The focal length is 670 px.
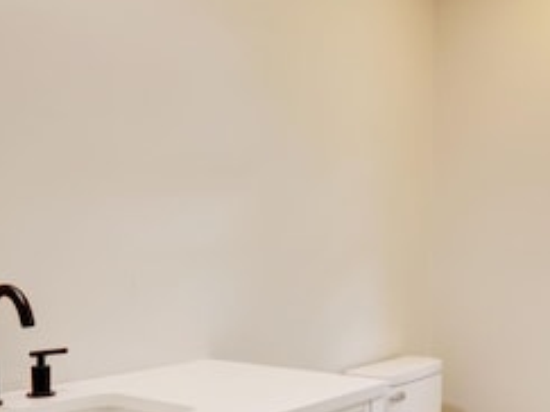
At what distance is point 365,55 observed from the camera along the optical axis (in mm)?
2466

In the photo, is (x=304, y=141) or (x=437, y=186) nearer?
(x=304, y=141)

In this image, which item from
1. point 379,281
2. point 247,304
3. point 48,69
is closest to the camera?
point 48,69

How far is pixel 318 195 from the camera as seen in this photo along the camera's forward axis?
224 centimetres

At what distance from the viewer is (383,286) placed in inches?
98.7

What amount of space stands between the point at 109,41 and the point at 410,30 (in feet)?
4.50

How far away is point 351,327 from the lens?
235 cm

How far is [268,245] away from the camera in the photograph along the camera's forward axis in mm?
2072

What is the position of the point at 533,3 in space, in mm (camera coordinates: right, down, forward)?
(1002, -789, 2559)

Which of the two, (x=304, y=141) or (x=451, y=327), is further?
(x=451, y=327)

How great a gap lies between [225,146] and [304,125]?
13.5 inches

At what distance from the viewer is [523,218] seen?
2524 millimetres

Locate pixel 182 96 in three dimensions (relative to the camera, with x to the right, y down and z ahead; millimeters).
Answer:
(-217, -273, 1872)

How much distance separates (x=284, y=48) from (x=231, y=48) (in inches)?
8.4

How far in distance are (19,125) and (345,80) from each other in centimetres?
113

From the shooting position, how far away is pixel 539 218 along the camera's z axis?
248 centimetres

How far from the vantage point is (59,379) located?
158cm

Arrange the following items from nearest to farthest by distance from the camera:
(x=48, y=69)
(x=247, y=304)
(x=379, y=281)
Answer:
(x=48, y=69) → (x=247, y=304) → (x=379, y=281)

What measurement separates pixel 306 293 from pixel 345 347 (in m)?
0.28

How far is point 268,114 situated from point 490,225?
3.51ft

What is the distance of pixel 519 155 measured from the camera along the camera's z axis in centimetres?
255

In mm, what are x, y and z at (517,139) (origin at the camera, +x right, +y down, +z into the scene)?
(955, -270, 2567)
